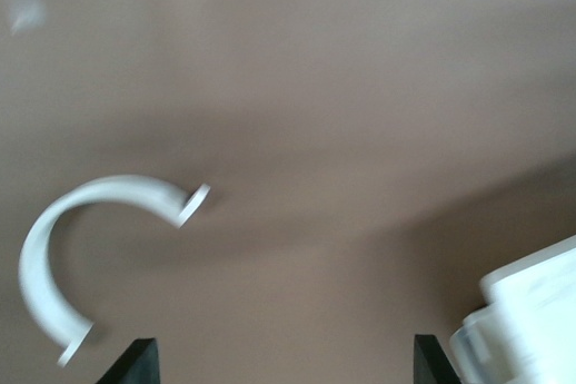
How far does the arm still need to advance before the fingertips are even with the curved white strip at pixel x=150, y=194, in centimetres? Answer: 19.6 centimetres
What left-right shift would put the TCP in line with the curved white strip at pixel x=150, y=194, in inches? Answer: left by 5.0 inches
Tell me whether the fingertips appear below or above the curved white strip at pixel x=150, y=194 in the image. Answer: below
